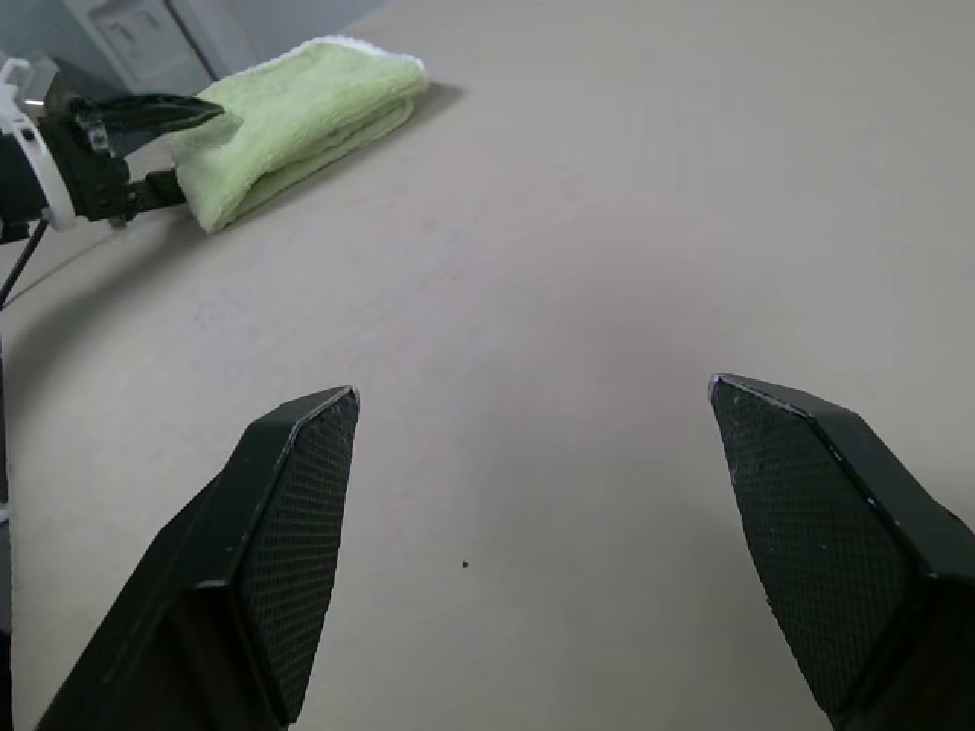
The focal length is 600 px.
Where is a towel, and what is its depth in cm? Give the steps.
Position in the image: (297, 122)
Opposite edges: (178, 179), (398, 53)
Apparent size = sqrt((398 - 178)**2 + (179 - 53)**2) = 254 px
True size ~ 16.1 cm
Distance from the camera = focal length * true size / apparent size = 600 * 16.1 / 254 = 38.0 cm
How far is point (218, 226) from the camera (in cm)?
36.6
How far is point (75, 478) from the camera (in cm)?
25.3
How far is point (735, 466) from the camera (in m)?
0.095
